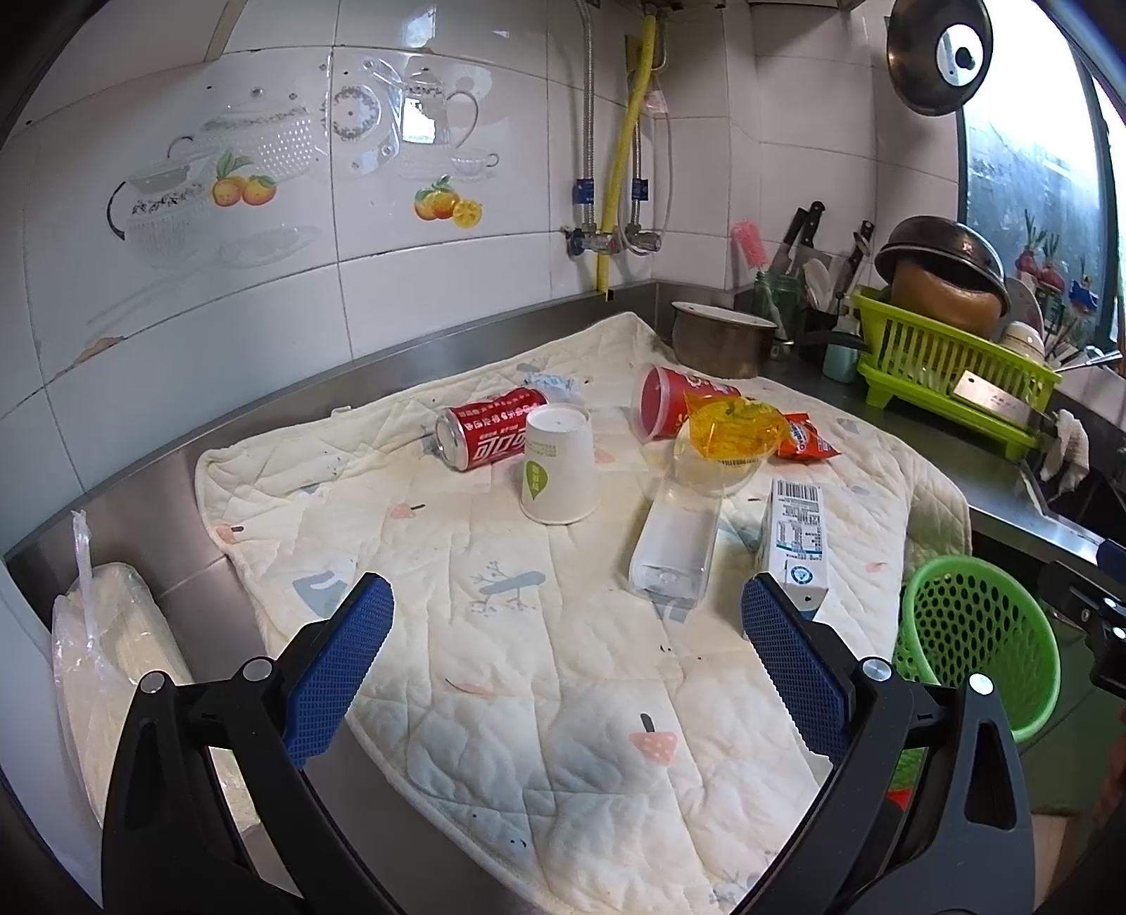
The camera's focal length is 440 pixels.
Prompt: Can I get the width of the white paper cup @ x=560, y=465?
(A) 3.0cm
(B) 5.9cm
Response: B

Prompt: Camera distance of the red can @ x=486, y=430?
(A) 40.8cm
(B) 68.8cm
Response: A

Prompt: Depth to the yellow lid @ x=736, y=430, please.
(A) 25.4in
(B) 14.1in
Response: B

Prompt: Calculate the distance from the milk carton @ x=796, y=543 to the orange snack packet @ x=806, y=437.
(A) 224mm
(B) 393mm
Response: A

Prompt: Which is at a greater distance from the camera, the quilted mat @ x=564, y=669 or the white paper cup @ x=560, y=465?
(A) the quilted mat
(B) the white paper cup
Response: B

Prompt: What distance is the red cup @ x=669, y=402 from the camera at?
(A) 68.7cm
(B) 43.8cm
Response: B

